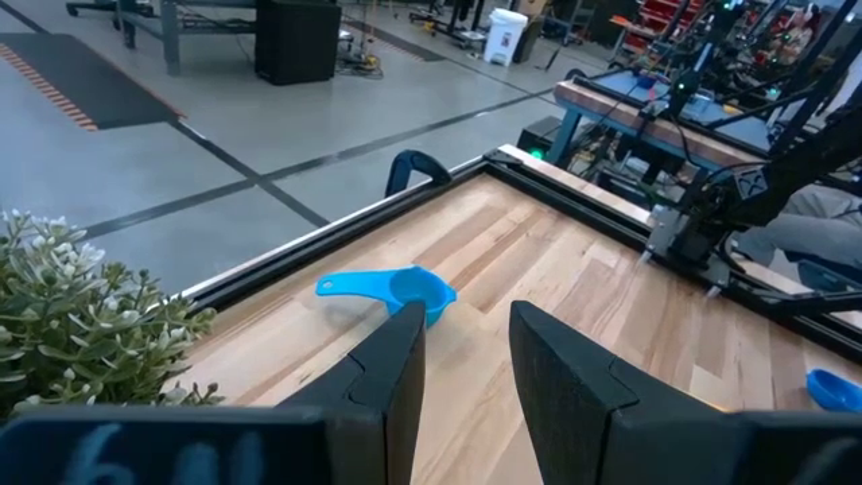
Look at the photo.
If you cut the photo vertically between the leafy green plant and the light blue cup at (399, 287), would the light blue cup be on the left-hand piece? no
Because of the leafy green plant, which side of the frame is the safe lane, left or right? right
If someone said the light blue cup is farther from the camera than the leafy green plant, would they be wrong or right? right
